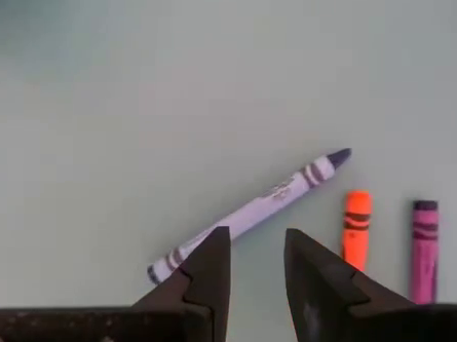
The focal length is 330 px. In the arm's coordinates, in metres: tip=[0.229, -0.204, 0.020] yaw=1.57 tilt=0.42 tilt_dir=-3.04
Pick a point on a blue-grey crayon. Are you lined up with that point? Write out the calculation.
Blue-grey crayon: pixel (245, 215)
Spot straight below the gripper: (254, 235)
Offset right in the image ≈ -0.004 m
Offset up in the image ≈ 0.008 m
Image right, in the arm's axes = (cos(yaw), sin(yaw)) = (cos(1.57), sin(1.57)) = (0.001, 1.000)
Image up, in the arm's axes = (-sin(yaw), cos(yaw)) = (-1.000, 0.001)
Move = offset right × image right + offset up × image up = -0.004 × (0.001, 1.000) + 0.008 × (-1.000, 0.001) = (-0.008, -0.004) m
Goal = tip + move = (0.229, -0.204) + (-0.008, -0.004) = (0.221, -0.208) m
Length of the move = √((-0.008)² + (-0.004)²) = 0.009 m
Lined up (within 0.02 m)? 0.009 < 0.02, so yes
